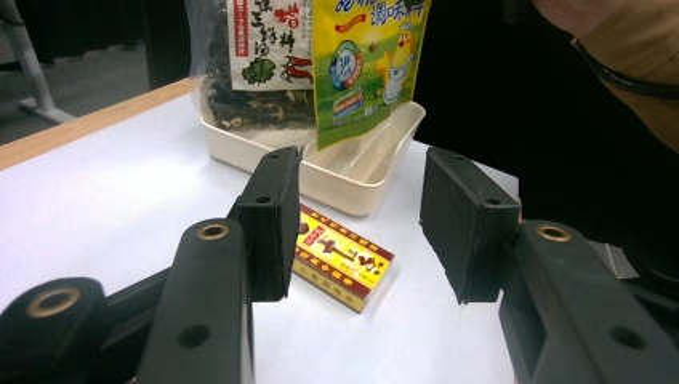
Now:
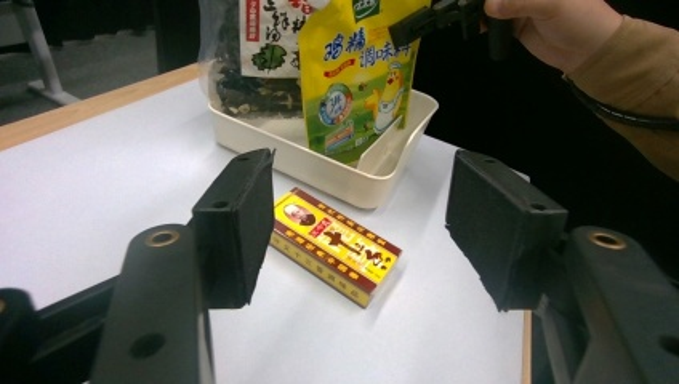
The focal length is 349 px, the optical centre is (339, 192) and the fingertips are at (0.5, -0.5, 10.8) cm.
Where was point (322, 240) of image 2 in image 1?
[316, 248]
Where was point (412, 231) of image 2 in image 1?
[403, 235]
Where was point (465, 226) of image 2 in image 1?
[434, 222]
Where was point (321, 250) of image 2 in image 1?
[315, 258]
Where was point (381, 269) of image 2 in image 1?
[375, 274]
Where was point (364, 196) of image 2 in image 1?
[356, 203]
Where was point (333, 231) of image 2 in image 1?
[327, 238]
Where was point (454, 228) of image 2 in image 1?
[426, 224]
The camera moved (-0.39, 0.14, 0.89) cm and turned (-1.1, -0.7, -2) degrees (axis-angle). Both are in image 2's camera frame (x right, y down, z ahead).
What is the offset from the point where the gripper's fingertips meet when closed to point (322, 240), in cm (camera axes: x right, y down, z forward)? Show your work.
Match in image 1: (316, 248)
Lens distortion: small
Corrected for the turn = (316, 248) rotated by (1.1, 0.7, 2) degrees = (319, 240)
Disparity in x = 319 - 322 = -3 px, too small to triangulate
Depth by eye ~ 29.8 cm
Right of the camera = (x - centre x) * depth / focal length = (322 - 339) * 29.8 / 349 = -1.5 cm
Down from the camera = (y - centre y) * depth / focal length = (240 - 192) * 29.8 / 349 = 4.1 cm
Offset = (right, down, depth) - fingertips = (-1.5, 4.1, 29.8) - (0.5, -0.5, 10.8) = (-2.0, 4.6, 19.0) cm
Between the fingers? no
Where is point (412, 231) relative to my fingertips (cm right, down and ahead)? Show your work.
Match in image 1: (403, 235)
Lens distortion: small
Corrected for the turn = (403, 235) rotated by (1.1, 0.7, 2) degrees = (406, 231)
Disparity in x = 406 - 412 = -6 px, too small to triangulate
Depth by eye ~ 36.3 cm
Right of the camera = (x - centre x) * depth / focal length = (412 - 339) * 36.3 / 349 = 7.6 cm
Down from the camera = (y - centre y) * depth / focal length = (231 - 192) * 36.3 / 349 = 4.1 cm
Offset = (right, down, depth) - fingertips = (7.6, 4.1, 36.3) - (0.5, -0.5, 10.8) = (7.1, 4.6, 25.5) cm
Between the fingers? no
